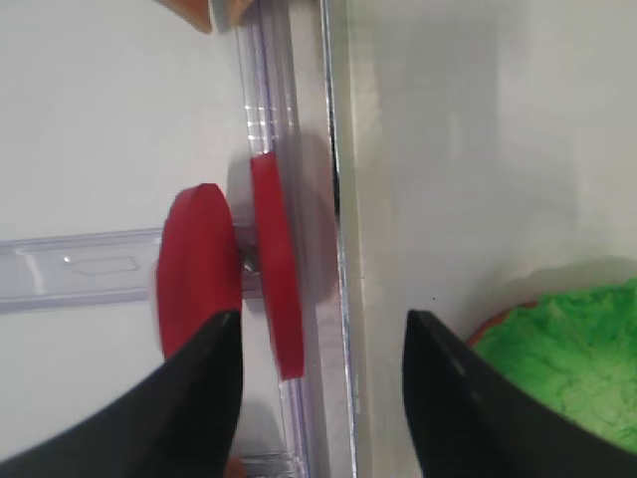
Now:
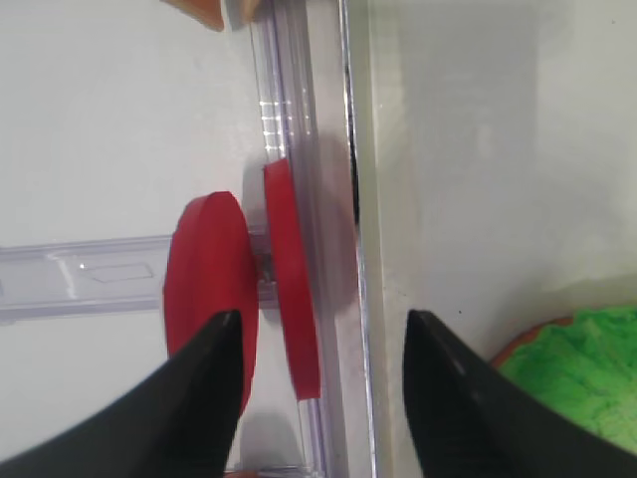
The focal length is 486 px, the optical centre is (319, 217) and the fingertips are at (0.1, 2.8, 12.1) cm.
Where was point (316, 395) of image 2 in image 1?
[298, 382]
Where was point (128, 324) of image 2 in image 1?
[114, 316]
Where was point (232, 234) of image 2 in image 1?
[218, 226]
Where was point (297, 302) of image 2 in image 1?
[283, 292]
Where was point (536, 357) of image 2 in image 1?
[504, 338]
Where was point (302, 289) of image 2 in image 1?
[287, 279]
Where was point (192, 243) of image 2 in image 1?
[182, 235]
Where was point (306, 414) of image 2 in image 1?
[287, 401]
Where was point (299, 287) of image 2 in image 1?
[284, 277]
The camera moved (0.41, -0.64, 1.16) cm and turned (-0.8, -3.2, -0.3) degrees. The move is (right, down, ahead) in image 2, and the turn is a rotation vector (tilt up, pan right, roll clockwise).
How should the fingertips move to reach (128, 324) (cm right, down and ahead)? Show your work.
Match in image 1: (114, 316)
Lens distortion: small
With the camera's turn undone = (114, 316) rotated by (0.8, 3.2, 0.3) degrees = (145, 306)
Shift in y = 306 - 324 = -18 px
Pixels from centre = 306 - 217 = 89 px
Depth = (focal length · move down - pixels from centre · move ahead) / shift = (486 · (-0.64) - 89 · 1.16) / (-18) = (-311.04 - 103.24) / (-18) = -414.28 / (-18) = 23.0 cm
Right of the camera ≈ -8.9 cm
Down from the camera ≈ 5.0 cm
From the fingertips = (right, down, depth) - fingertips = (-8.9, 5.0, 23.0) - (0.1, 2.8, 12.1) = (-9.0, 2.2, 10.9) cm
Between the fingers? no
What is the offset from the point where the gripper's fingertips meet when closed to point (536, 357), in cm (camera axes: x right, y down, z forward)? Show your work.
Match in image 1: (504, 338)
Lens distortion: small
With the camera's turn undone = (504, 338) rotated by (0.8, 3.2, 0.3) degrees = (534, 335)
Shift in y = 335 - 357 = -22 px
Pixels from centre = 335 - 217 = 118 px
Depth = (focal length · move down - pixels from centre · move ahead) / shift = (486 · (-0.64) - 118 · 1.16) / (-22) = (-311.04 - 136.88) / (-22) = -447.92 / (-22) = 20.4 cm
Right of the camera = (x - centre x) · depth / focal length = (536 - 319) · 20.4 / 486 = 9.1 cm
Down from the camera = (y - centre y) · depth / focal length = (357 - 217) · 20.4 / 486 = 5.9 cm
From the fingertips = (right, down, depth) - fingertips = (9.1, 5.9, 20.4) - (0.1, 2.8, 12.1) = (9.0, 3.1, 8.3) cm
Between the fingers? no
